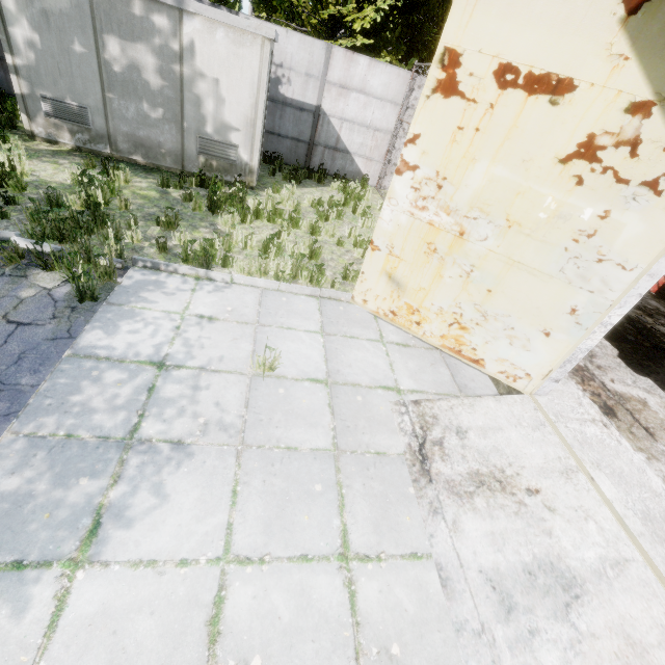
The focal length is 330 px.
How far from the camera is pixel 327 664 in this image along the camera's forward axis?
2.28 m

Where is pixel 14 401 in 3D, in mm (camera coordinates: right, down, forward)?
(-2988, 648, 3119)

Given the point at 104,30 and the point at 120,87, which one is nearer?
the point at 104,30

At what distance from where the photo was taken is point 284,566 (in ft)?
8.70

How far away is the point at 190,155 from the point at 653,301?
1330 centimetres

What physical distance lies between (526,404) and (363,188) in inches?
403

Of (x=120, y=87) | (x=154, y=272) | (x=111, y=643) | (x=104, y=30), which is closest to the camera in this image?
(x=111, y=643)

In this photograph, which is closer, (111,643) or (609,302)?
(111,643)

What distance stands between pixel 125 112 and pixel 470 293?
9.03m

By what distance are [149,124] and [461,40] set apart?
7.89 meters

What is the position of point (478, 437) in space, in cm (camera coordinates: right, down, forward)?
(175, 126, 398)

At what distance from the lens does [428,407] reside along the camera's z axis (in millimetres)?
4297

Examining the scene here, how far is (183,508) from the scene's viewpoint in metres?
2.79

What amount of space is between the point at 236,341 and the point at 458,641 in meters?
3.74

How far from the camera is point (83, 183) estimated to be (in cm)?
627

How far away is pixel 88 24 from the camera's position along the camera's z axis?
6.96 meters

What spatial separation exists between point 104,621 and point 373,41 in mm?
14830

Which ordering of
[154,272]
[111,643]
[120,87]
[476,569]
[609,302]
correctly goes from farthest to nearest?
[120,87] → [154,272] → [609,302] → [476,569] → [111,643]

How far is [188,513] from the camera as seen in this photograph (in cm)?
277

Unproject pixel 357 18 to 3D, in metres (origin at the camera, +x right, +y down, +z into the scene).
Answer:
(0.83, -10.23, 10.82)

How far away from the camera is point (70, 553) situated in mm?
2387

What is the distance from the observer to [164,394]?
3.59m

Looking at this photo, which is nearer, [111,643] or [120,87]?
[111,643]
